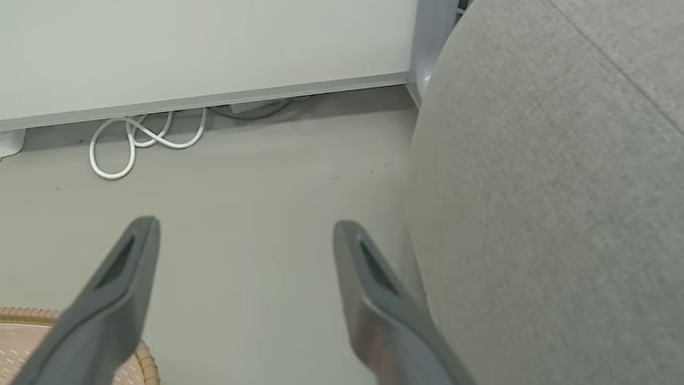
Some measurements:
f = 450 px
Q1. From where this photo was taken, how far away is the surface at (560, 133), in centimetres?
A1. 21.2 cm, roughly.

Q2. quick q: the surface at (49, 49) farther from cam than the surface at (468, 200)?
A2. yep

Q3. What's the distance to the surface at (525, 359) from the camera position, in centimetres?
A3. It's 21.3 cm away.

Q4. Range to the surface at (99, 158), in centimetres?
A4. 66.2 cm or so.

